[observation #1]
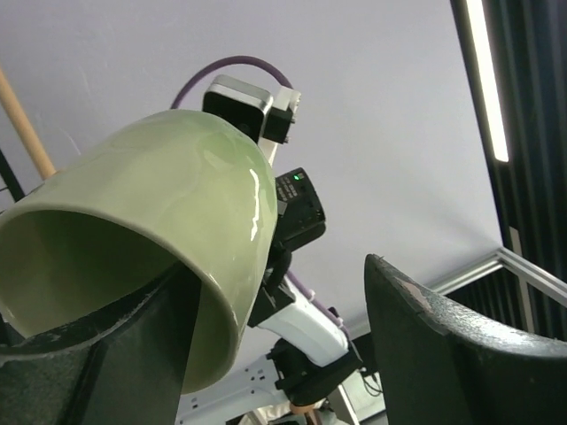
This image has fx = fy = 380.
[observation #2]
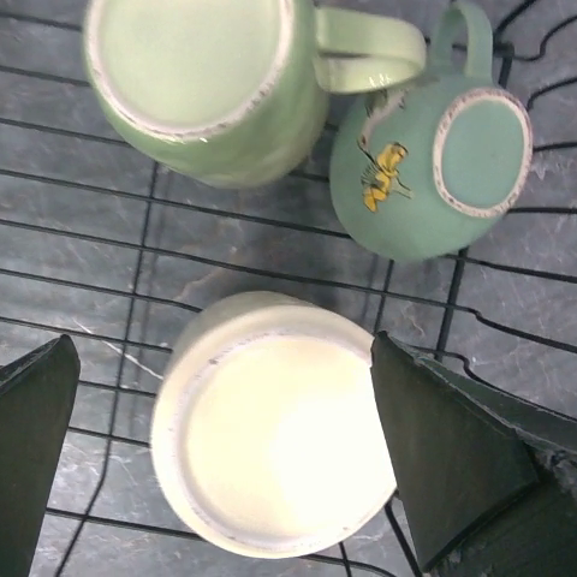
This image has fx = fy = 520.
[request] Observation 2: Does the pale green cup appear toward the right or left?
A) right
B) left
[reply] A
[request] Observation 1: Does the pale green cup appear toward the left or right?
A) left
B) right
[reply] A
